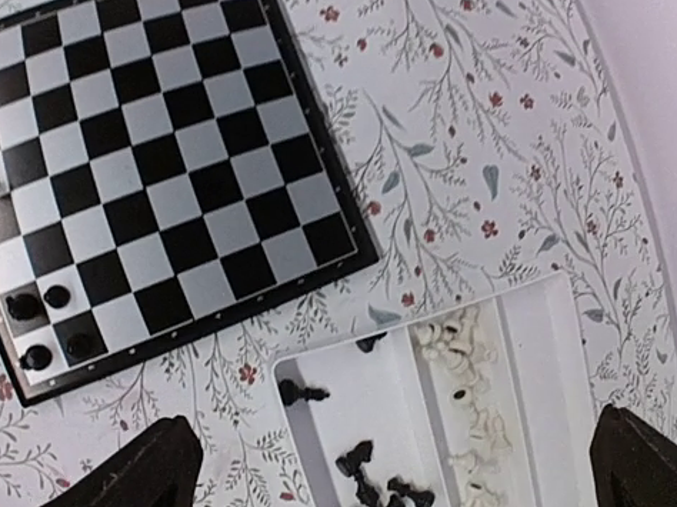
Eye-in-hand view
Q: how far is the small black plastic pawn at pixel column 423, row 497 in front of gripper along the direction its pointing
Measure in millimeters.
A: 143 mm.
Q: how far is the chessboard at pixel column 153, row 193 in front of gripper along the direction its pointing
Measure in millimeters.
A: 216 mm.
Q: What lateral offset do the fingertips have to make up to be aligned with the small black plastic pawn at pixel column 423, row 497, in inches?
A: Right 1.1 in.
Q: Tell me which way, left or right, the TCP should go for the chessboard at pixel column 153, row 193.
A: Left.
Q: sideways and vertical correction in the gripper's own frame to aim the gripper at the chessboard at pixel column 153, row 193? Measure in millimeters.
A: Left 159 mm, down 40 mm.
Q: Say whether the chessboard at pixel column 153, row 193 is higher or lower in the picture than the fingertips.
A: Higher.
